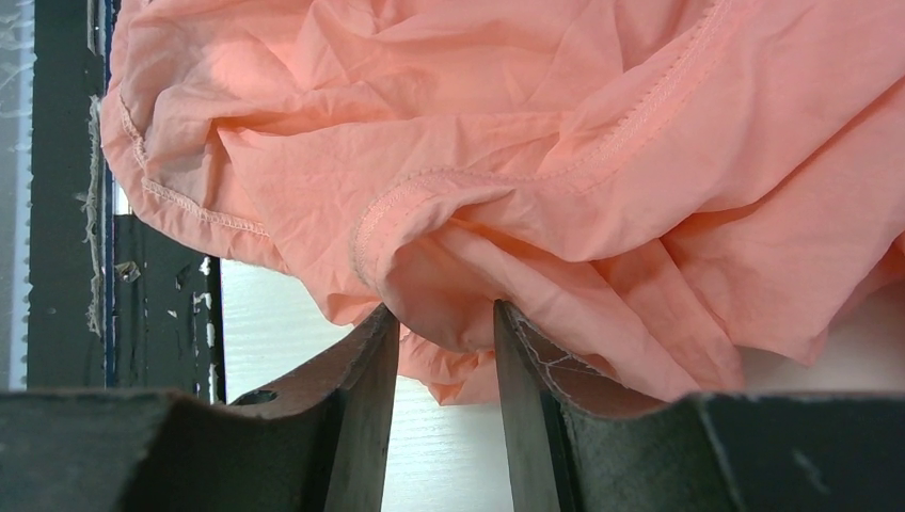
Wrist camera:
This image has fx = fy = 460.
How far ahead of your fingertips is the fabric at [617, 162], counting only the way the gripper faces? Roughly is fine. approximately 3 cm
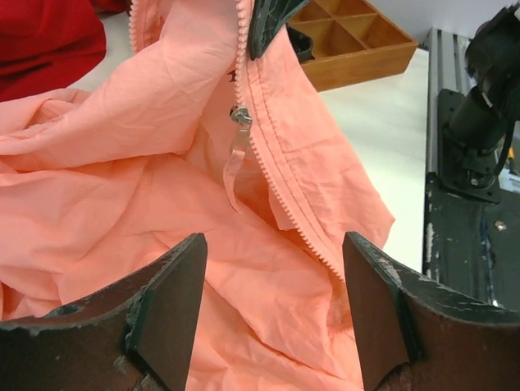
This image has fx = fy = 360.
How far ahead of your fingertips is the paler pink garment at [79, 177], counting only the way the gripper faces? Roughly is fine. approximately 9 cm
